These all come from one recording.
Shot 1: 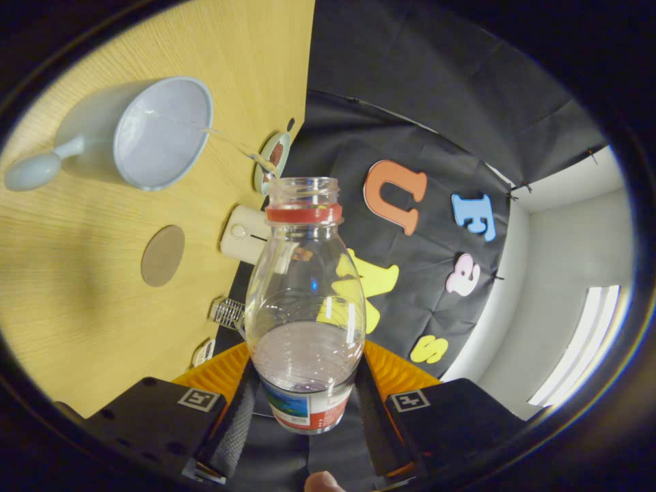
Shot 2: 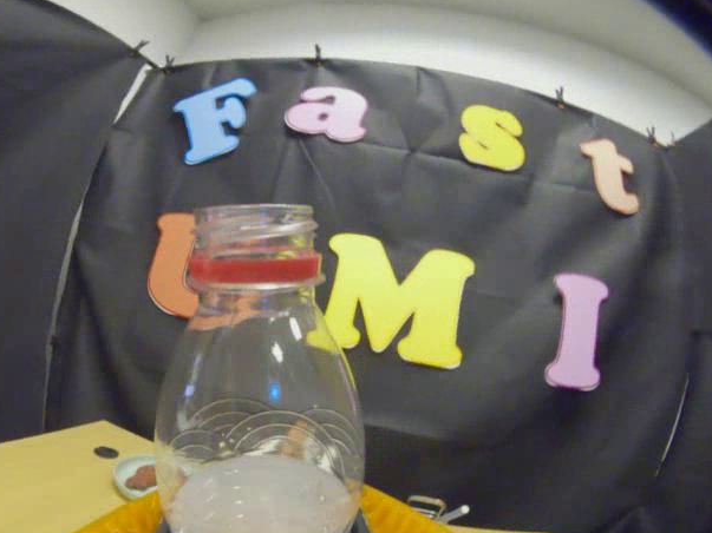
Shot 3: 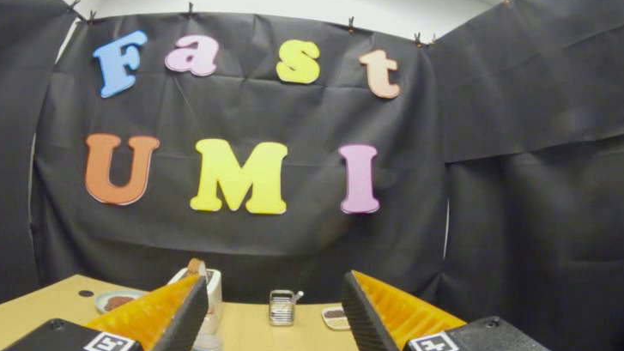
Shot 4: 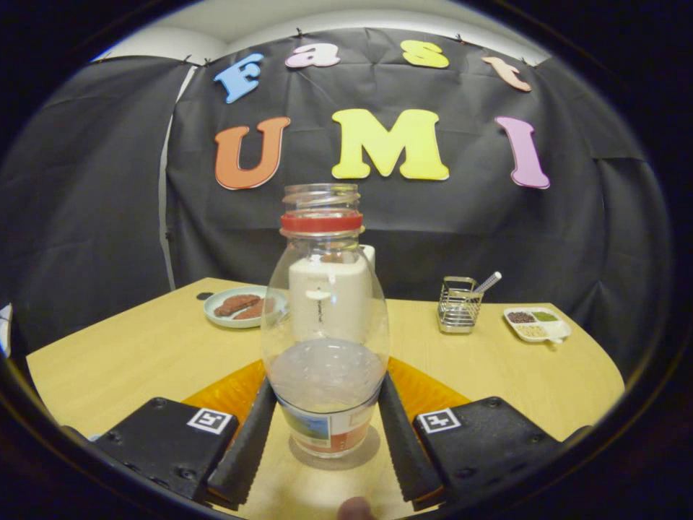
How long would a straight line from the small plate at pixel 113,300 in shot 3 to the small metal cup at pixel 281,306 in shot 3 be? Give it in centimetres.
52.3 centimetres.
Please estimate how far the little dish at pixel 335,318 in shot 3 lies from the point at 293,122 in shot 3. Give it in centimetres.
82.8 centimetres.
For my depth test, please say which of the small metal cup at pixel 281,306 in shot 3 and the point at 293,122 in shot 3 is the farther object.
The point at 293,122 in shot 3.
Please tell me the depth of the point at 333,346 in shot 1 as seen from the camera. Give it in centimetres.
9.2 centimetres.
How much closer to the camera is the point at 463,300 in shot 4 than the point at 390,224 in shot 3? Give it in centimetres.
68.5 centimetres.
